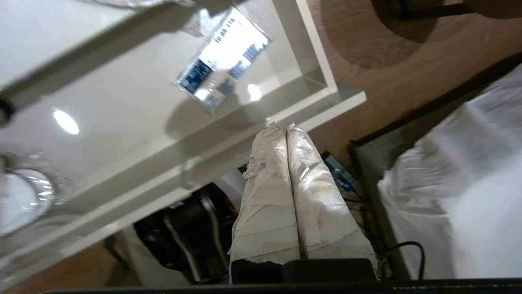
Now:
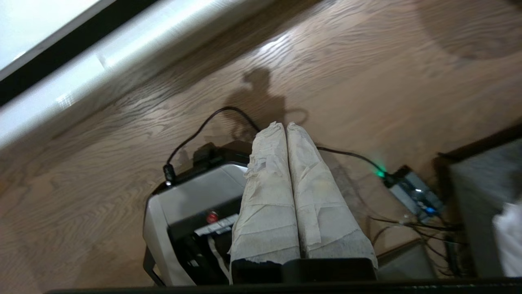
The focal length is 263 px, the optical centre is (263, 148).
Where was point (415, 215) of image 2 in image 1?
hidden
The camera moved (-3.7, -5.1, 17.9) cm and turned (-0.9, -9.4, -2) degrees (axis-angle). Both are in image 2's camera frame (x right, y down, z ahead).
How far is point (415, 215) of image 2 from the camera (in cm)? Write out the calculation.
Match in image 1: hidden, so can't triangulate
Depth by eye ≈ 94.7 cm
